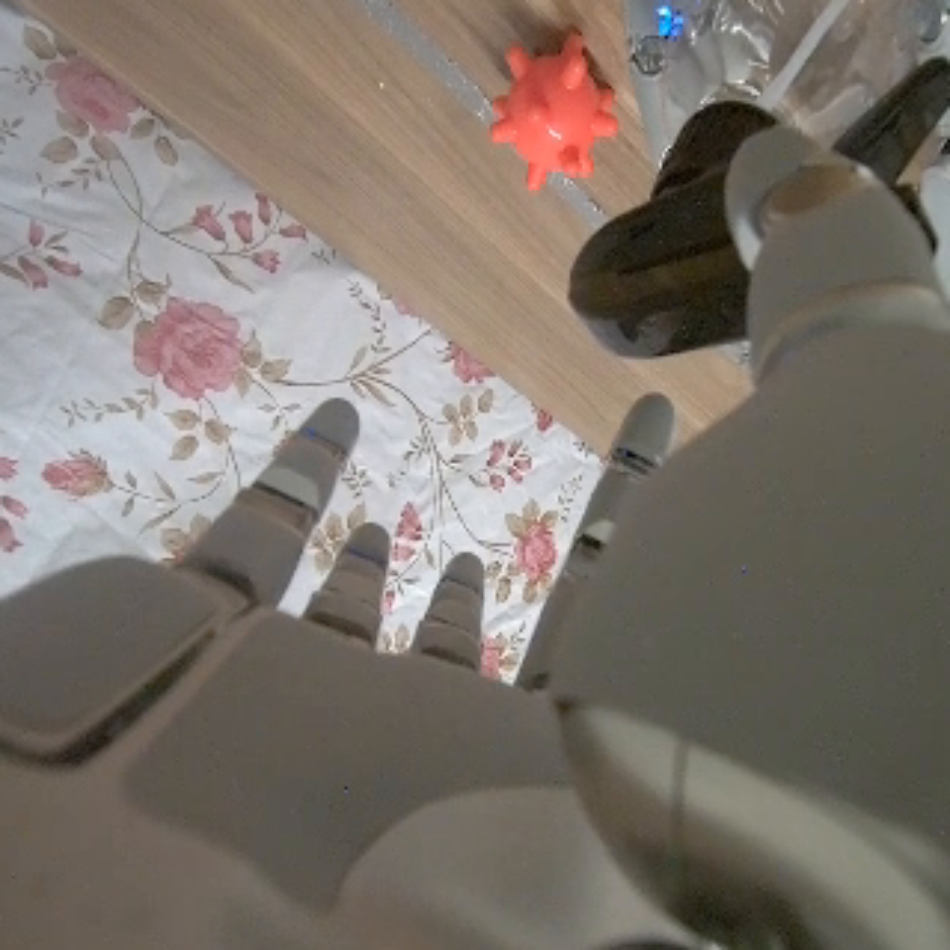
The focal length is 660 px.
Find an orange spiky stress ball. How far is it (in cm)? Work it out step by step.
Pixel: (556, 108)
Opposite edges: (491, 126), (612, 95)
Size in the image = √((612 - 491)² + (126 - 95)²) = 125 px
True size ≈ 6.5 cm
Distance = focal length · true size / size in the image = 660 · 6.5 / 125 = 34.3 cm
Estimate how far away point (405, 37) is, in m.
0.380
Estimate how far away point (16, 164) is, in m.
0.507
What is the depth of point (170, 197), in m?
0.557
